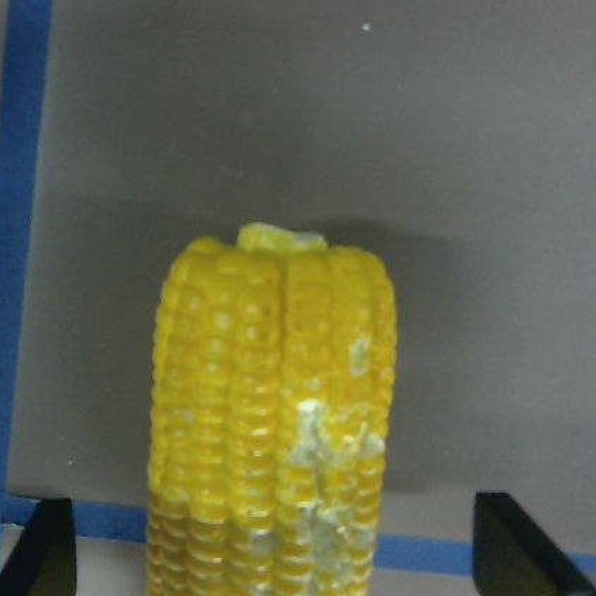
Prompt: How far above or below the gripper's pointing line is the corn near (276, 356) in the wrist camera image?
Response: 1.8 inches up in the wrist view.

